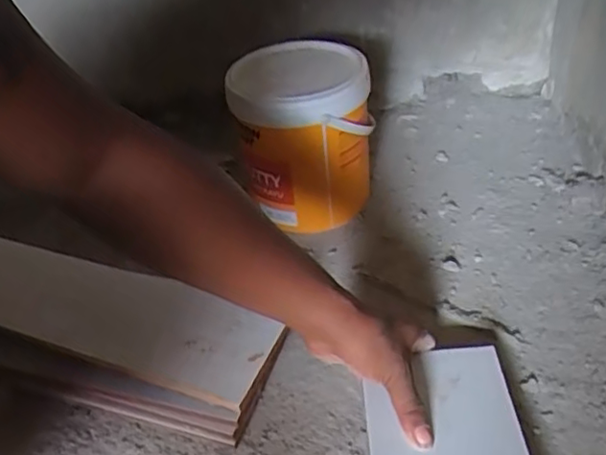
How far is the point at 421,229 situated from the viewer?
0.714 meters

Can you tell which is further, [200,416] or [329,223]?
[329,223]

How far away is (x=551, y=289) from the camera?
0.613m

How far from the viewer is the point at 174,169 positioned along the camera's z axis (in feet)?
1.186

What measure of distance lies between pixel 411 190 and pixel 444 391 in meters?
0.339

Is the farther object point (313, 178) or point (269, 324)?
point (313, 178)

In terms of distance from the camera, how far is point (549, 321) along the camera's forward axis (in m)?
0.585

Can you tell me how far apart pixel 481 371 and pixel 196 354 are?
0.236m

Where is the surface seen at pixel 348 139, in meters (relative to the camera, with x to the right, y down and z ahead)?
(0.047, -0.091, 0.644)

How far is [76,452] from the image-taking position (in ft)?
1.710

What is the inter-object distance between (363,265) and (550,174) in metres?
0.276

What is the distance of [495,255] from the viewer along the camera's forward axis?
0.665 meters

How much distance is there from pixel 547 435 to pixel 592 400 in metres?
0.051

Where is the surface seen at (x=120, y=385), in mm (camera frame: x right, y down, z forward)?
(-155, 134, 525)

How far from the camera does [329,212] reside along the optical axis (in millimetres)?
714

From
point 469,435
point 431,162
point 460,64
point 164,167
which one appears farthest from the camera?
point 460,64

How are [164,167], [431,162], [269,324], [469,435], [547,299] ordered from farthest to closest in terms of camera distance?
[431,162] → [547,299] → [269,324] → [469,435] → [164,167]

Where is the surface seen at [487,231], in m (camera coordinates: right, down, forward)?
(0.204, 0.005, 0.689)

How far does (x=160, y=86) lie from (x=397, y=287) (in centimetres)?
53.6

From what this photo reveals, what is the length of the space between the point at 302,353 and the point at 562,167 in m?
0.411

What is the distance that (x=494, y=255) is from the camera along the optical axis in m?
0.665

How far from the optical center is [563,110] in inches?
32.15
